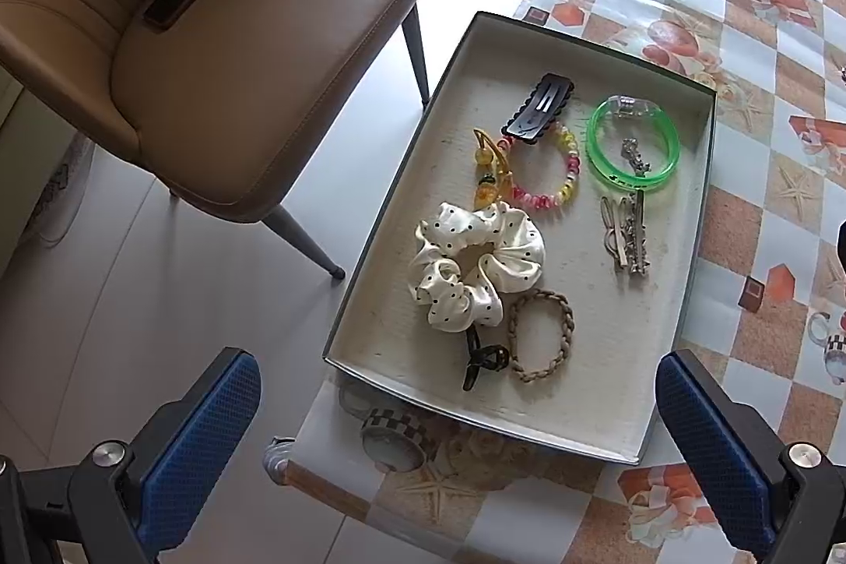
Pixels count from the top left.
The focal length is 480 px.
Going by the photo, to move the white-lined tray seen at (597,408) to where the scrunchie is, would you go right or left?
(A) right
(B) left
(B) left

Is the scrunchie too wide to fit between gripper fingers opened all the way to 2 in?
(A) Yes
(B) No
(A) Yes

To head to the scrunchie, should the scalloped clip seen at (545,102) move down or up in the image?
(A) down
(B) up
(A) down

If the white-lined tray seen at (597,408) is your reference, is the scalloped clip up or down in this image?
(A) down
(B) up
(B) up

